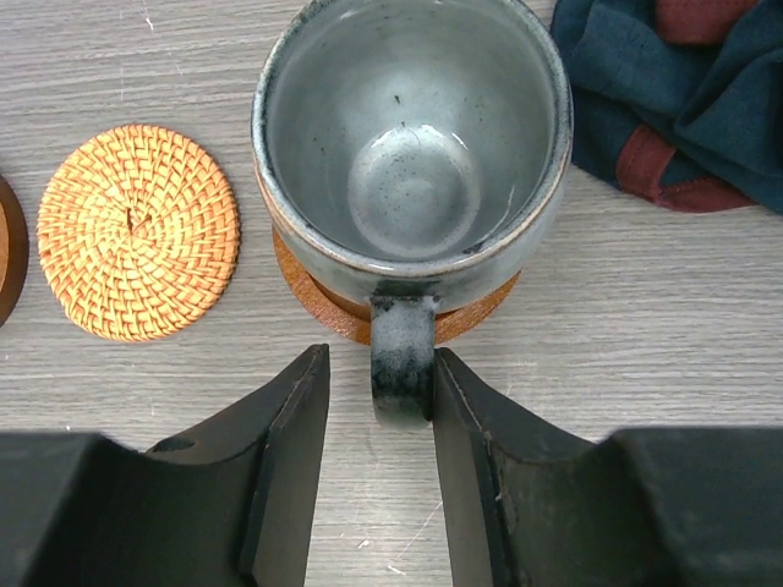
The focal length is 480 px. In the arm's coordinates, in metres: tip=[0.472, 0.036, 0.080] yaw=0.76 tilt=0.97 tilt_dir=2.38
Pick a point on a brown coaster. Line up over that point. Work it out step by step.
Brown coaster: at (333, 311)
Going straight down, the gripper lands at: (377, 356)
Gap right in the picture ≈ -0.023 m
Gap up in the picture ≈ 0.018 m
Picture right, in the arm's axes = (cos(yaw), sin(yaw)) = (cos(0.76), sin(0.76)) = (0.725, 0.689)
Picture up, in the arm's axes = (-sin(yaw), cos(yaw)) = (-0.689, 0.725)
Move = gap right * picture right + gap up * picture up = -0.023 * (0.725, 0.689) + 0.018 * (-0.689, 0.725) = (-0.029, -0.003) m
New position = tip + move = (0.472, 0.036) + (-0.029, -0.003) = (0.443, 0.033) m
Length of the move = sqrt((-0.029)^2 + (-0.003)^2) = 0.029 m
Lined up before the move (within 0.02 m)? 0.029 >= 0.02, so no
